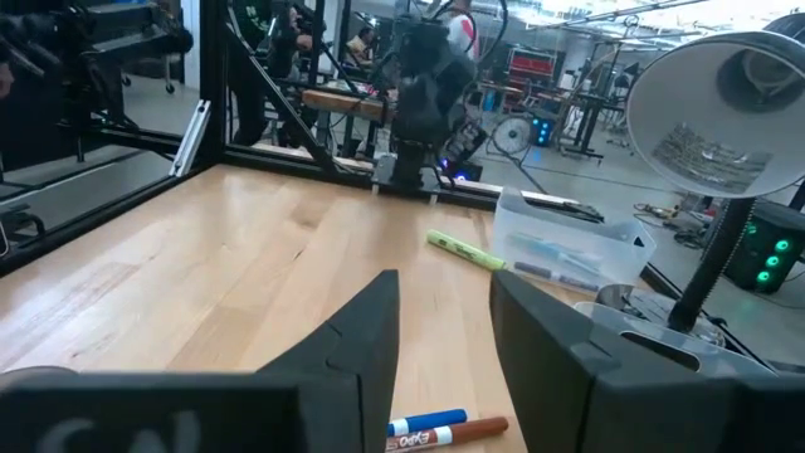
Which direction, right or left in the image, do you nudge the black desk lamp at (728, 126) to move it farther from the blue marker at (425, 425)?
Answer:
right
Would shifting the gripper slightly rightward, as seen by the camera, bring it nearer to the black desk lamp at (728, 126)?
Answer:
yes
